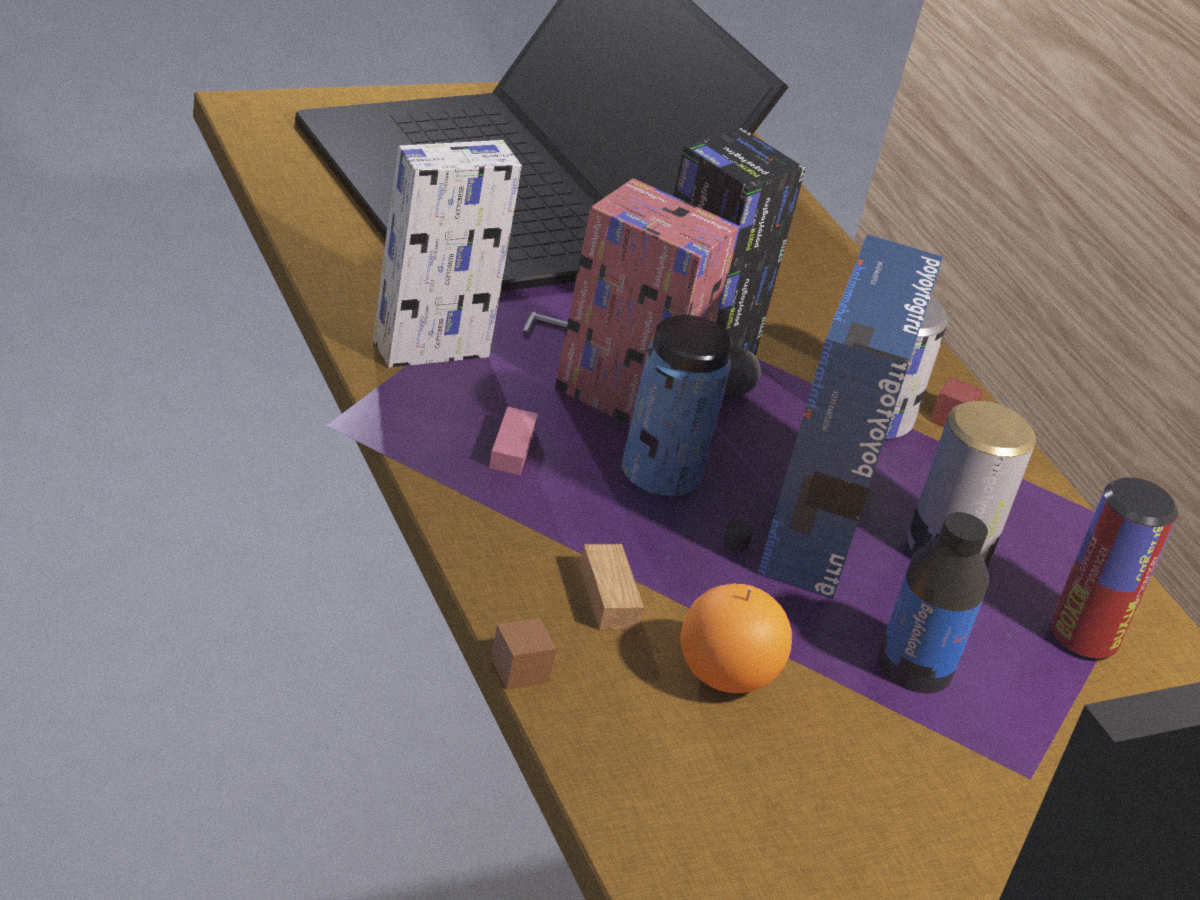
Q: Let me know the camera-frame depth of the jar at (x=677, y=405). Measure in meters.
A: The depth is 1.48 m.
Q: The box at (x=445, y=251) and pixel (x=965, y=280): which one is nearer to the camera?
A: The box at (x=445, y=251) is closer to the camera.
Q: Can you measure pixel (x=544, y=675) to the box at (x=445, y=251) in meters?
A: Just about 0.38 m.
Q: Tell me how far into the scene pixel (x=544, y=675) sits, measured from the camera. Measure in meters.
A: Pixel (x=544, y=675) sits about 1.34 m away.
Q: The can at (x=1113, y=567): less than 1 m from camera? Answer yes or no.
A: no
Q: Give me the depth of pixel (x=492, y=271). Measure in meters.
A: I'd estimate 1.59 m.
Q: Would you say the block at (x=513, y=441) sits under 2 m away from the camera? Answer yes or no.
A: yes
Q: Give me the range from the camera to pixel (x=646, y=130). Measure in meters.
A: About 1.83 m.
